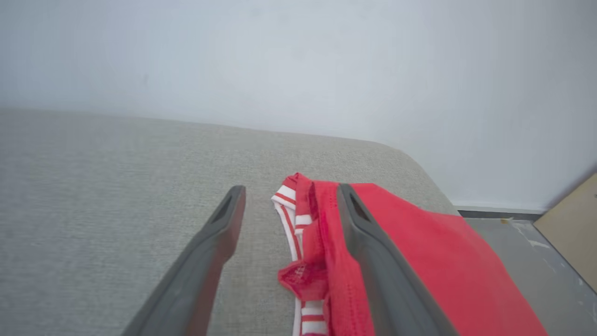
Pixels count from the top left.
1. Judge whether point column 143, row 267 lies more than 7 centimeters away from the camera. Answer yes or no.
Yes
2. Can you measure point column 143, row 267 to point column 533, row 78? Reply in plain English.
It comes to 72.0 centimeters.
3. Check if point column 72, row 256 is closer to camera than point column 533, row 78. Answer yes or no.
Yes
4. What's the camera's distance to point column 515, row 49? Reply in plain English.
Approximately 40.8 centimeters.
5. Is it the case that point column 511, row 176 lies farther from the camera than point column 221, row 49? Answer yes or no.
Yes
